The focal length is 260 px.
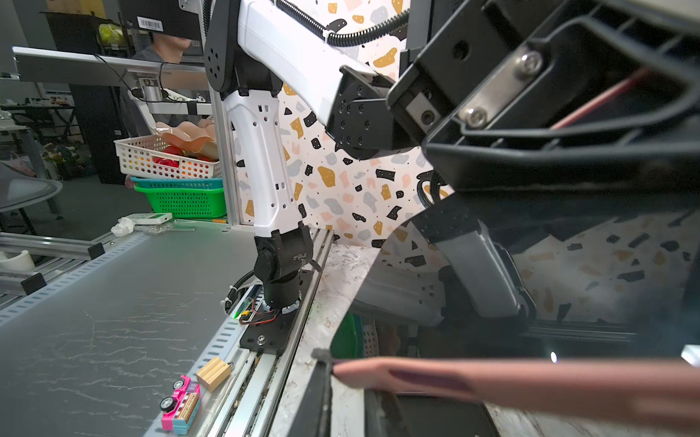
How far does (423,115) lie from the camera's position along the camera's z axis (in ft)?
0.381

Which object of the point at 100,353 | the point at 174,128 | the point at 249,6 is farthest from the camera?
the point at 174,128

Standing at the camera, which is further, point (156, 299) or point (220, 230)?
point (220, 230)

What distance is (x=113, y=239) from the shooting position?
64.3 cm

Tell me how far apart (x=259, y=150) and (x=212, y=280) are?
0.304m

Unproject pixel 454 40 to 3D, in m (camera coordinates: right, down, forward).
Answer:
(0.040, -0.064, 0.099)

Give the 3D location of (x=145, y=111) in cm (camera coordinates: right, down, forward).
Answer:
(-62.4, -30.5, 79.0)

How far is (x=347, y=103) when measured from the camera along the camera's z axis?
221 mm

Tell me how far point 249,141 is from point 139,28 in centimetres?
54.5

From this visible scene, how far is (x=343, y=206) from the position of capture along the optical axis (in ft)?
2.412

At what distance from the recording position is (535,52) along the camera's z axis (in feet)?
0.270

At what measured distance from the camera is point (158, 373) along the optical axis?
1.145ft

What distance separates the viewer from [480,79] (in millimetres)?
100

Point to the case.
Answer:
(545,386)

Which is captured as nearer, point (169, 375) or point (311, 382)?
point (311, 382)

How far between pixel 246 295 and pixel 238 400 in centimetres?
18.8

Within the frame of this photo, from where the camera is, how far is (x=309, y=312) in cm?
46.6

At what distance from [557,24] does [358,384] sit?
0.390ft
